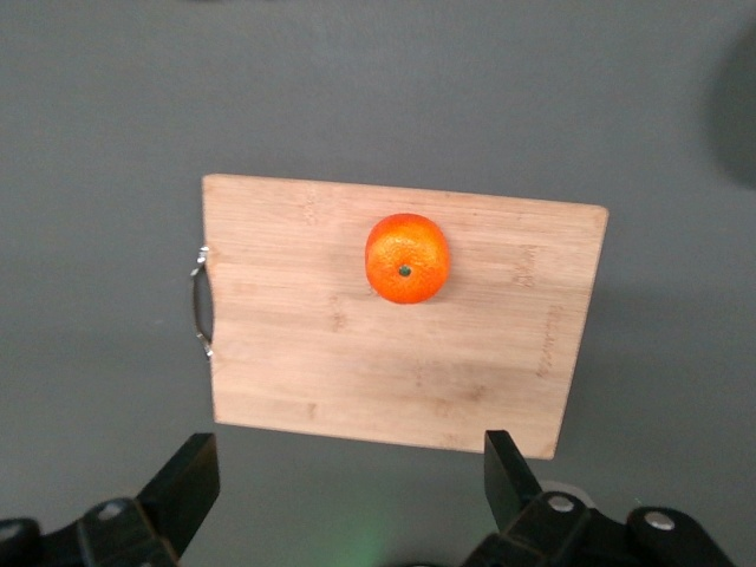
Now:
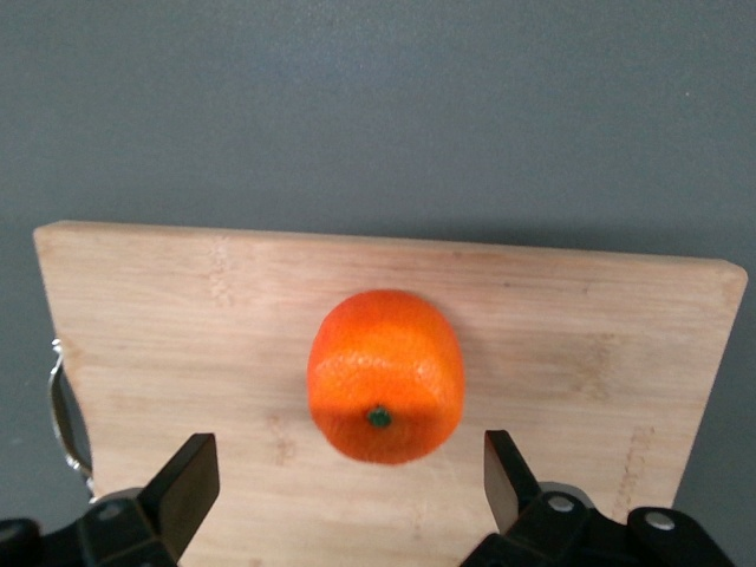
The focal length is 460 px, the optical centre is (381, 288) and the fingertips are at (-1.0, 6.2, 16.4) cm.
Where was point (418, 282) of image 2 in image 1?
[425, 212]
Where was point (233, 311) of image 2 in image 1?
[316, 228]
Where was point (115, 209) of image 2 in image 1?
[249, 167]
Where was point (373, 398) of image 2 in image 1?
[402, 260]
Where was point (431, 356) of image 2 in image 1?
[434, 241]
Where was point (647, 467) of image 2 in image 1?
[559, 333]
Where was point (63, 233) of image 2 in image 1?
[220, 178]
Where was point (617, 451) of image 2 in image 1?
[540, 322]
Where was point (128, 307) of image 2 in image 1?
[252, 225]
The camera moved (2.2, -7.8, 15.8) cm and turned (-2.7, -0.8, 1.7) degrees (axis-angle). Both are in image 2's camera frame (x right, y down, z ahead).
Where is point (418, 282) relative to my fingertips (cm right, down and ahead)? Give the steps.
In image 1: (425, 212)
Lens distortion: small
Without the rotation = (425, 212) rotated by (2.7, 0.8, -1.7) degrees = (429, 188)
Parallax in y = 188 - 282 = -94 px
Pixels from centre = 188 - 288 = -100 px
Depth = (focal length * move down - pixels from centre * move ahead) / parallax = (460 * (-7.8) - (-100) * 15.8) / (-94) = (-3588 - (-1580)) / (-94) = -2008 / (-94) = 21.4 cm
Right of the camera = (x - centre x) * depth / focal length = (418 - 381) * 21.4 / 460 = 1.7 cm
Down from the camera = (y - centre y) * depth / focal length = (282 - 288) * 21.4 / 460 = -0.3 cm
Offset = (right, down, depth) - fingertips = (1.7, -0.3, 21.4) - (-1.0, 6.2, 16.4) = (2.7, -6.5, 5.0) cm
Between the fingers? no
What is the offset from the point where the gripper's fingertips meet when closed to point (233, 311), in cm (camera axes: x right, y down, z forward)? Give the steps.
In image 1: (316, 228)
Lens distortion: small
Without the rotation = (316, 228) rotated by (2.7, 0.8, -1.7) degrees = (320, 208)
Parallax in y = 208 - 311 = -103 px
Pixels from centre = 208 - 288 = -80 px
Depth = (focal length * move down - pixels from centre * move ahead) / parallax = (460 * (-7.8) - (-80) * 15.8) / (-103) = (-3588 - (-1264)) / (-103) = -2324 / (-103) = 22.6 cm
Right of the camera = (x - centre x) * depth / focal length = (233 - 381) * 22.6 / 460 = -7.3 cm
Down from the camera = (y - centre y) * depth / focal length = (311 - 288) * 22.6 / 460 = 1.1 cm
Offset = (right, down, depth) - fingertips = (-7.3, 1.1, 22.6) - (-1.0, 6.2, 16.4) = (-6.3, -5.1, 6.2) cm
Between the fingers? no
